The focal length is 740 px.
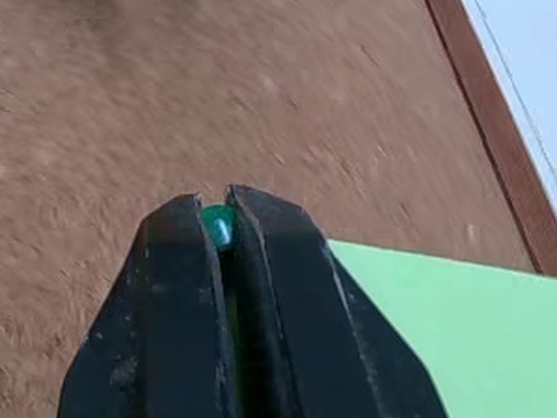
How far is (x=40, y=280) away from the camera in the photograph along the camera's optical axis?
149 mm

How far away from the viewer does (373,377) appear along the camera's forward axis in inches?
2.70

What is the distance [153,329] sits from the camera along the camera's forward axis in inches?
2.65

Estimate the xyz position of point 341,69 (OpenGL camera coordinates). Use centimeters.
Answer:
(1.9, 4.4, -23.5)

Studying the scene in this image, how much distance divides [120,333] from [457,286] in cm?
6.6

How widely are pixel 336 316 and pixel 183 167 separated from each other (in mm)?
116

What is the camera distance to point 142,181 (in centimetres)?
17.4

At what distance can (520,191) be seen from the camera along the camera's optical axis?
256mm

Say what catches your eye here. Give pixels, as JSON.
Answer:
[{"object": "tiny green-headed pushpin", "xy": [213, 228]}]

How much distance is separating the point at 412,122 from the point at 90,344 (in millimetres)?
189

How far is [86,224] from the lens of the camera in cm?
16.1

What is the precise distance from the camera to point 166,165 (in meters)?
0.181

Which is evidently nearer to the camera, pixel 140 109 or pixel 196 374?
pixel 196 374

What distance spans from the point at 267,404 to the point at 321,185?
14.2 centimetres

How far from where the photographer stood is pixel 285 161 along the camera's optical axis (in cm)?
20.5

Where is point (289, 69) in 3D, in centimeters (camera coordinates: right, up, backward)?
(0.3, 4.2, -22.1)

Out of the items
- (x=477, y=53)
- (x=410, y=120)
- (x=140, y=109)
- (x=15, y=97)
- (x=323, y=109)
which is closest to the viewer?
(x=15, y=97)

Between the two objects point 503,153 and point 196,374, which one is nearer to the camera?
point 196,374
